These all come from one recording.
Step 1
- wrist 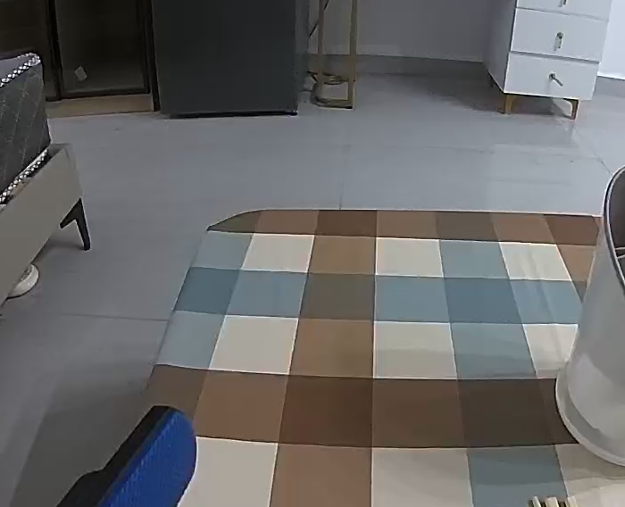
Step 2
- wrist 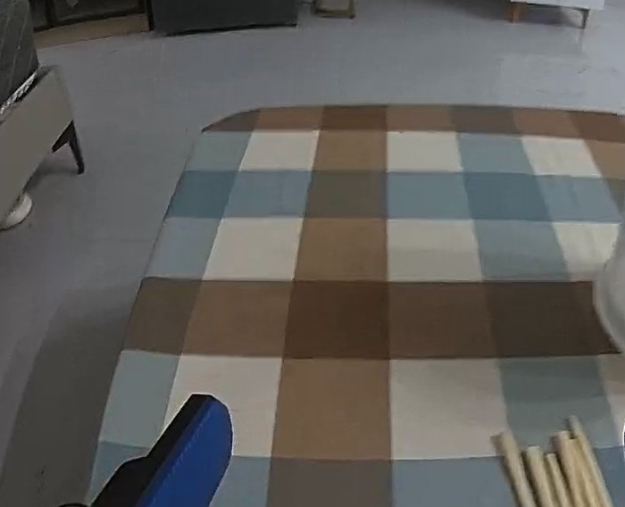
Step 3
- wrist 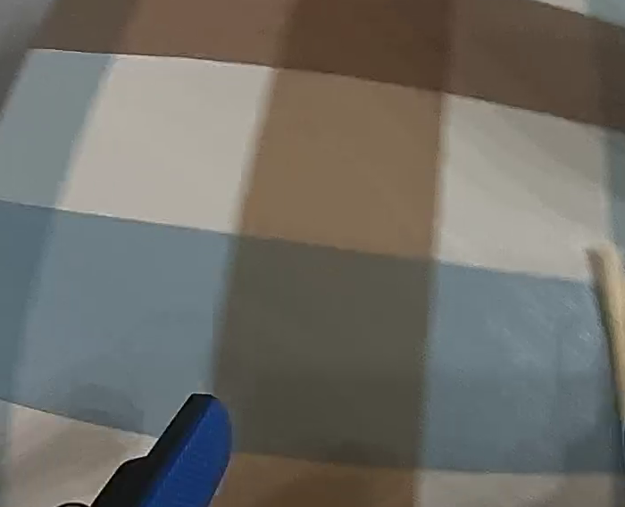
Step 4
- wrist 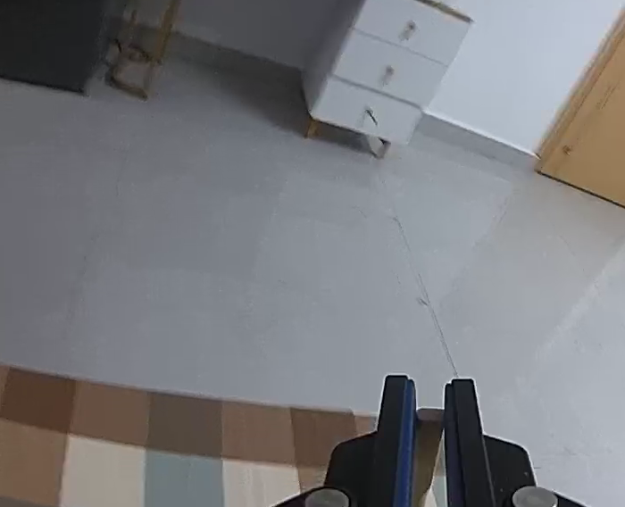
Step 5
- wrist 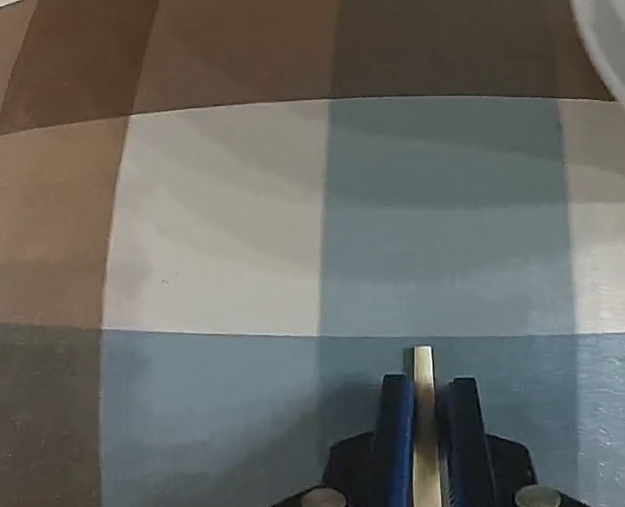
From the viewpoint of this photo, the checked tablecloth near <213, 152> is 14.7 cm away.
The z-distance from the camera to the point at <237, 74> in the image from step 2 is 139.3 cm.
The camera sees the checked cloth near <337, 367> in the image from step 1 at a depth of 40.0 cm.
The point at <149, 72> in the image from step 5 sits 15.9 cm from the camera.
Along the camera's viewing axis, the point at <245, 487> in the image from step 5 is 12.6 cm out.
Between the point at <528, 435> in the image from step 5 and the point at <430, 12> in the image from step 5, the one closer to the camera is the point at <528, 435> in the image from step 5.
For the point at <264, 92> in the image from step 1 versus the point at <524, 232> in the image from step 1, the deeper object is the point at <264, 92> in the image from step 1.
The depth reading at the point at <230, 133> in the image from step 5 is 14.8 cm.
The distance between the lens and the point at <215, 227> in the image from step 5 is 14.2 cm.
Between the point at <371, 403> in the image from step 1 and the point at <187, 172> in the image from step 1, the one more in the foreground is the point at <371, 403> in the image from step 1.
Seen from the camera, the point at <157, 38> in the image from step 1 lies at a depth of 161.9 cm.
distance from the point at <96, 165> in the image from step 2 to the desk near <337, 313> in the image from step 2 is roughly 95.0 cm
